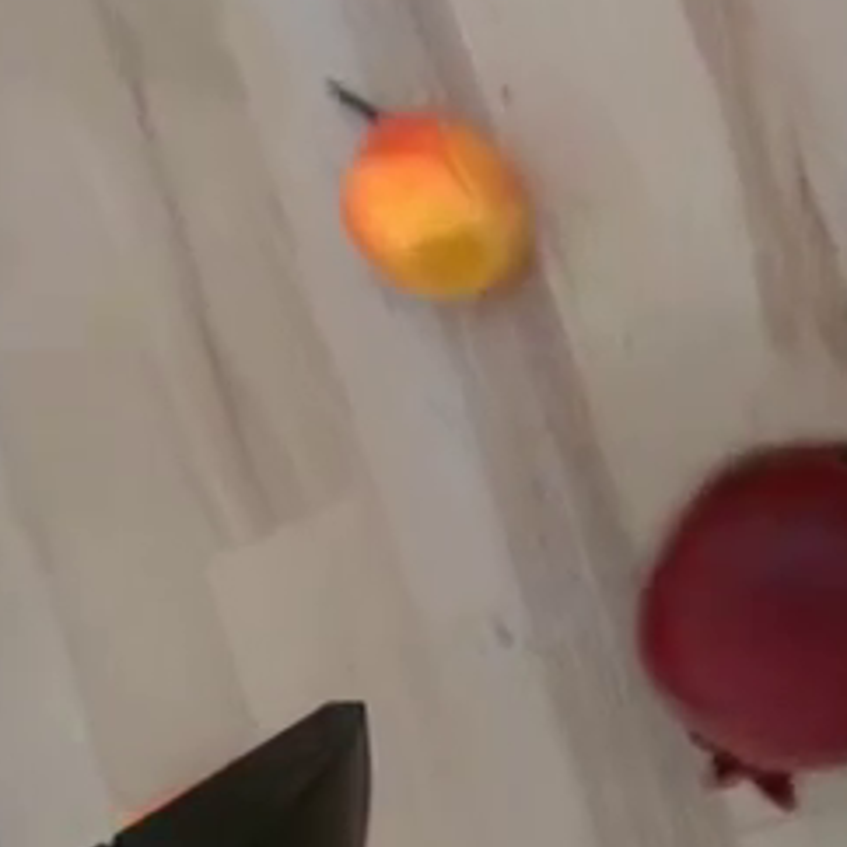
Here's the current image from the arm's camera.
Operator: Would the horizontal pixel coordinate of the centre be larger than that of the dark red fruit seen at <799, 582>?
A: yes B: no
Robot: B
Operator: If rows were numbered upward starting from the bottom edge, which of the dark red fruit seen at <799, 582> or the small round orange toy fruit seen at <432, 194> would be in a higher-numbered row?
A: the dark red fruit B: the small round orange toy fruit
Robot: B
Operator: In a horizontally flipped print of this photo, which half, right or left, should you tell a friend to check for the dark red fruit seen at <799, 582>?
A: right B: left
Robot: B
